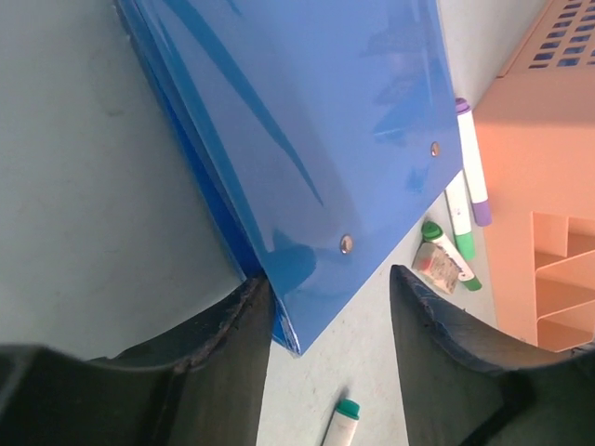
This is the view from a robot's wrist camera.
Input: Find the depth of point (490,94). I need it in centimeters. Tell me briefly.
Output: Depth: 29.2 cm.
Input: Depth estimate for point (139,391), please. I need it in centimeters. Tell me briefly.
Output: It's about 5.0 cm away.
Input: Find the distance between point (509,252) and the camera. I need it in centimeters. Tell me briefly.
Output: Maybe 34.3 cm.
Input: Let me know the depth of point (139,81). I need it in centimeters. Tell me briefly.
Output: About 11.4 cm from the camera.
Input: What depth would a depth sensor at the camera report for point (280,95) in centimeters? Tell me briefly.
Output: Close to 13.8 cm.
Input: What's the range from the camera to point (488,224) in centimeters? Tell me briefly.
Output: Close to 32.0 cm.
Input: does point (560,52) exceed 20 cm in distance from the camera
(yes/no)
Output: Yes
